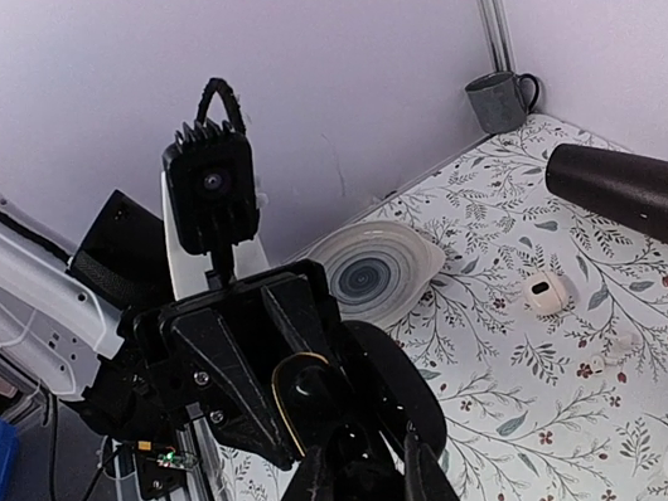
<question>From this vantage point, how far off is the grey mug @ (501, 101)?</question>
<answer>64.3 cm.</answer>
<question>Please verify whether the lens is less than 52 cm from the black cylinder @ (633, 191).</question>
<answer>Yes.</answer>
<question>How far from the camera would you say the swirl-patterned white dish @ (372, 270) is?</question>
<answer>55.8 cm.</answer>
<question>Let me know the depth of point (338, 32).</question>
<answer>56.3 cm.</answer>
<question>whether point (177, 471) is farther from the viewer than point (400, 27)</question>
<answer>No.</answer>
